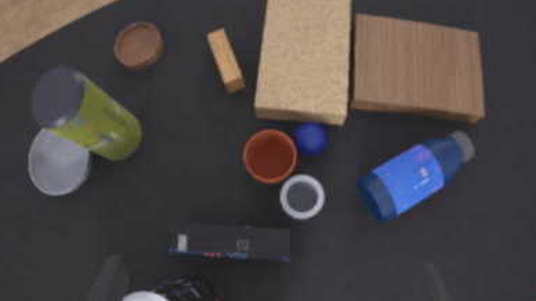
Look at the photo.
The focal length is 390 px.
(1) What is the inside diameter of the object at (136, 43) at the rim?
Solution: Around 2.0 inches.
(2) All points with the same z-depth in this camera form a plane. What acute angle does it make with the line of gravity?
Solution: Around 77 degrees.
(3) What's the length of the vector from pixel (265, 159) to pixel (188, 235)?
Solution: Around 4.1 inches.
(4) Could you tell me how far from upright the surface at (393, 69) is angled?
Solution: Around 90 degrees.
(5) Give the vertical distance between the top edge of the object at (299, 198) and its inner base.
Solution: Around 1.6 inches.
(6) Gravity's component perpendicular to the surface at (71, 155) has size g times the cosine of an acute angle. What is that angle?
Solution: Around 0 degrees.
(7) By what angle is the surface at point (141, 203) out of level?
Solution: Around 0 degrees.
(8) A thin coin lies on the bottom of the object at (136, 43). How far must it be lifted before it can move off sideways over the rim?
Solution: Around 0.4 inches.
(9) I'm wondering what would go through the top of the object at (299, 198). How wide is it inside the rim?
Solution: Around 1.1 inches.
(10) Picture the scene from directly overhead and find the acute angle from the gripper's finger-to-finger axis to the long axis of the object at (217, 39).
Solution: Around 68 degrees.
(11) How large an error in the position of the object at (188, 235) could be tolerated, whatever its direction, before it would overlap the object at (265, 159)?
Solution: Around 1.6 inches.
